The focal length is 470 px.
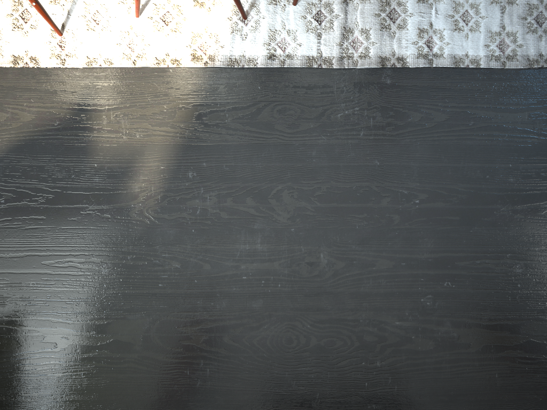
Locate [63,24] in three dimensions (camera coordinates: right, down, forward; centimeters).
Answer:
(-76, -65, 170)

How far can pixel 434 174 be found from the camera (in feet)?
5.62

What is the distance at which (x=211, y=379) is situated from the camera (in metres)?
1.71

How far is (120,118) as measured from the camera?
1.71 meters

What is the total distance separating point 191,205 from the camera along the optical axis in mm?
1713

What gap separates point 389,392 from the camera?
1.71 m

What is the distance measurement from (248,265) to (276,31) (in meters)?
0.85

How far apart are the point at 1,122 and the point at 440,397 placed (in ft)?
6.15

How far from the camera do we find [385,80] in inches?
67.4

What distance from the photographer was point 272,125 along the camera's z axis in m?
1.71

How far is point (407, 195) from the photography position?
1713mm

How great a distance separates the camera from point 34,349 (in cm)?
171

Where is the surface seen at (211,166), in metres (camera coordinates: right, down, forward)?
(-0.23, -0.14, 1.71)

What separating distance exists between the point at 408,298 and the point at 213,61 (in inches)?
43.6

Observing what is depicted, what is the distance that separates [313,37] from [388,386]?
1291mm

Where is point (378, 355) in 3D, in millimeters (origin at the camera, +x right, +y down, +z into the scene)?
(380, 544, 1713)

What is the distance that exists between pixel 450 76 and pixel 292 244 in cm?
83

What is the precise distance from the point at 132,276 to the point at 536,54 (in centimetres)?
166
